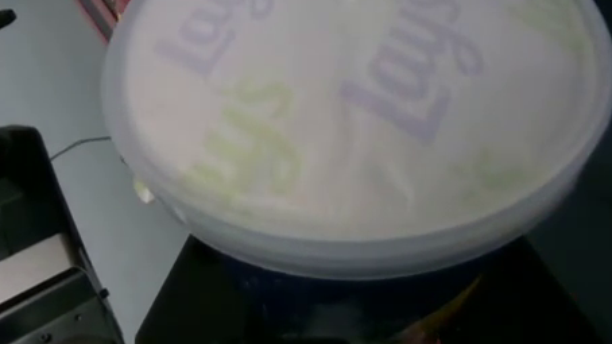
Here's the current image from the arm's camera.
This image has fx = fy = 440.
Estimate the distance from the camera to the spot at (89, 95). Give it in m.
approx. 1.77 m
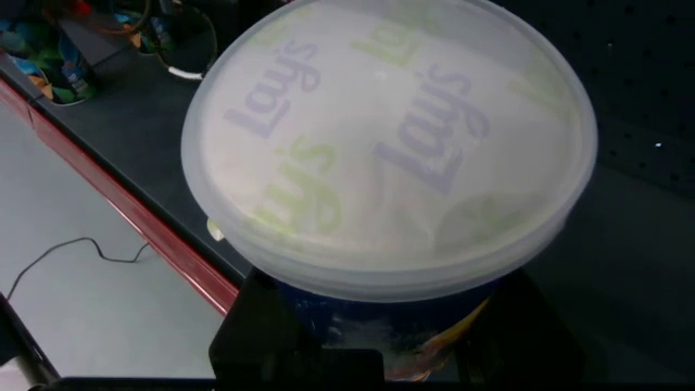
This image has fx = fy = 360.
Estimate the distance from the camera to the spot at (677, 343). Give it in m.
approx. 0.24 m
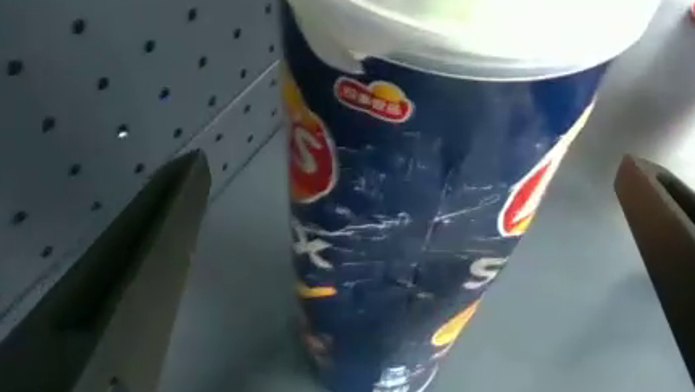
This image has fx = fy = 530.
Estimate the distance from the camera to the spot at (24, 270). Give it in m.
approx. 0.21 m
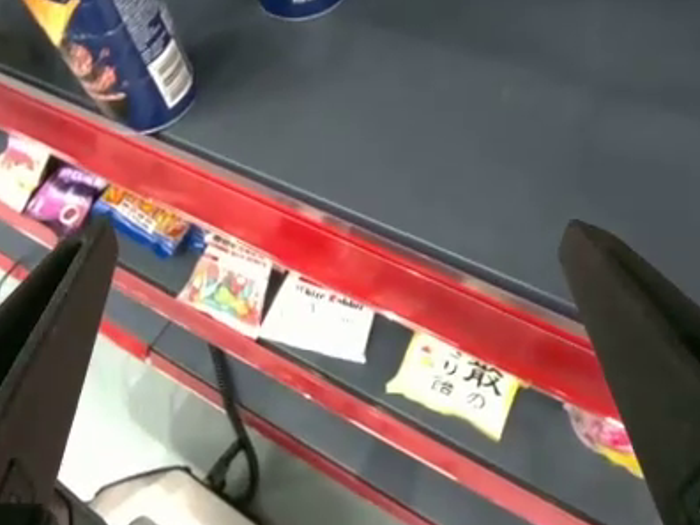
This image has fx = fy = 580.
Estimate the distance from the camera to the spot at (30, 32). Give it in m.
approx. 0.40 m
